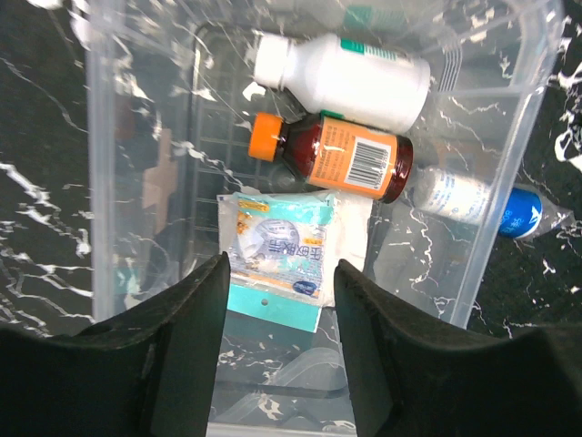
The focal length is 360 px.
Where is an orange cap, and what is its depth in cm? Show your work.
Position in the image: (267, 123)
Edges: (259, 159), (270, 114)
Apparent span = sqrt((270 - 259)^2 + (159 - 114)^2) = 46 px
True span ≈ 2.8 cm
Depth = focal length * true span / apparent span = 360 * 2.8 / 46 = 21.9 cm
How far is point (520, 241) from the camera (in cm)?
28.1
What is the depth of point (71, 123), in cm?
24.5
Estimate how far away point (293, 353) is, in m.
0.30
